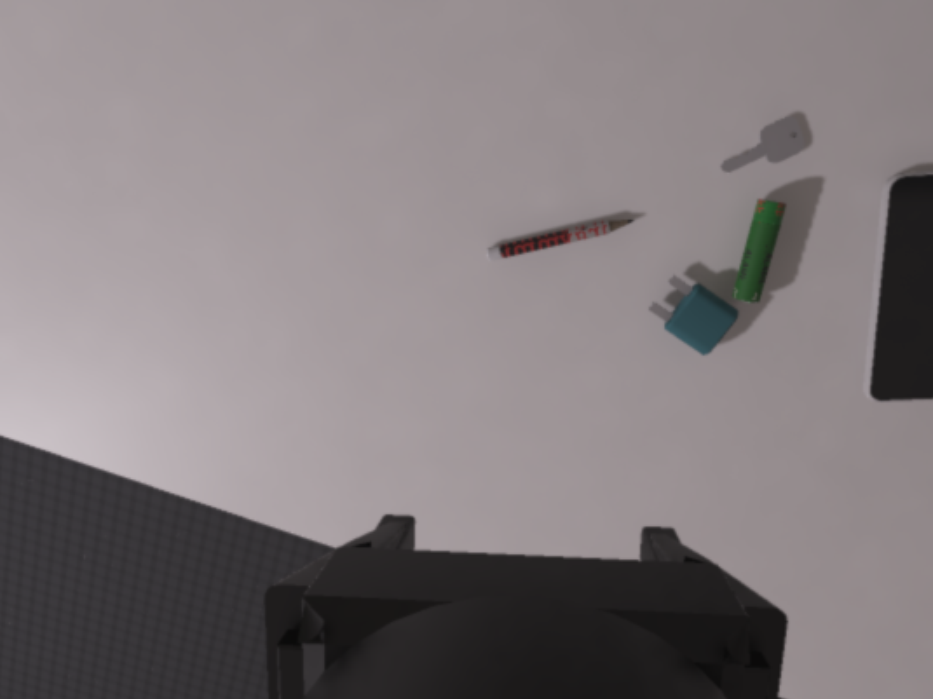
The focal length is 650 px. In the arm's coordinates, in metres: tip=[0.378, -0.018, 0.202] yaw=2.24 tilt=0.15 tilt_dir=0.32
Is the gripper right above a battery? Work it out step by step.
Battery: pixel (759, 250)
Spot straight below the gripper: (559, 309)
Error right in the picture: about 0.127 m
Error up in the picture: about 0.049 m
Picture right, in the arm's axes = (cos(yaw), sin(yaw)) = (cos(2.24), sin(2.24)) = (-0.620, 0.784)
Picture up, in the arm's axes = (-sin(yaw), cos(yaw)) = (-0.784, -0.620)
Move = error right * picture right + error up * picture up = 0.127 * (-0.620, 0.784) + 0.049 * (-0.784, -0.620) = (-0.117, 0.069) m
Target = tip + move = (0.378, -0.018) + (-0.117, 0.069) = (0.261, 0.051) m
Length of the move = sqrt((-0.117)^2 + 0.069^2) = 0.136 m
Lined up (within 0.02 m)? 0.136 >= 0.02, so no
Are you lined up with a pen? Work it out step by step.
Pen: pixel (555, 239)
Spot straight below the gripper: (559, 309)
Error right in the picture: about -0.005 m
Error up in the picture: about 0.049 m
Picture right, in the arm's axes = (cos(yaw), sin(yaw)) = (cos(2.24), sin(2.24)) = (-0.620, 0.784)
Picture up, in the arm's axes = (-sin(yaw), cos(yaw)) = (-0.784, -0.620)
Move = error right * picture right + error up * picture up = -0.005 * (-0.620, 0.784) + 0.049 * (-0.784, -0.620) = (-0.035, -0.034) m
Target = tip + move = (0.378, -0.018) + (-0.035, -0.034) = (0.343, -0.052) m
Length of the move = sqrt((-0.035)^2 + (-0.034)^2) = 0.049 m
Lined up (within 0.02 m)? 0.049 >= 0.02, so no
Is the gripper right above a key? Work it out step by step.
Key: pixel (771, 145)
Spot straight below the gripper: (559, 309)
Error right in the picture: about 0.129 m
Error up in the picture: about 0.113 m
Picture right, in the arm's axes = (cos(yaw), sin(yaw)) = (cos(2.24), sin(2.24)) = (-0.620, 0.784)
Picture up, in the arm's axes = (-sin(yaw), cos(yaw)) = (-0.784, -0.620)
Move = error right * picture right + error up * picture up = 0.129 * (-0.620, 0.784) + 0.113 * (-0.784, -0.620) = (-0.169, 0.031) m
Target = tip + move = (0.378, -0.018) + (-0.169, 0.031) = (0.209, 0.013) m
Length of the move = sqrt((-0.169)^2 + 0.031^2) = 0.172 m
Lined up (within 0.02 m)? 0.172 >= 0.02, so no
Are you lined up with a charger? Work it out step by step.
Charger: pixel (698, 316)
Spot straight below the gripper: (559, 309)
Error right in the picture: about 0.094 m
Error up in the picture: about 0.004 m
Picture right, in the arm's axes = (cos(yaw), sin(yaw)) = (cos(2.24), sin(2.24)) = (-0.620, 0.784)
Picture up, in the arm's axes = (-sin(yaw), cos(yaw)) = (-0.784, -0.620)
Move = error right * picture right + error up * picture up = 0.094 * (-0.620, 0.784) + 0.004 * (-0.784, -0.620) = (-0.061, 0.071) m
Target = tip + move = (0.378, -0.018) + (-0.061, 0.071) = (0.317, 0.053) m
Length of the move = sqrt((-0.061)^2 + 0.071^2) = 0.094 m
Lined up (within 0.02 m)? 0.094 >= 0.02, so no
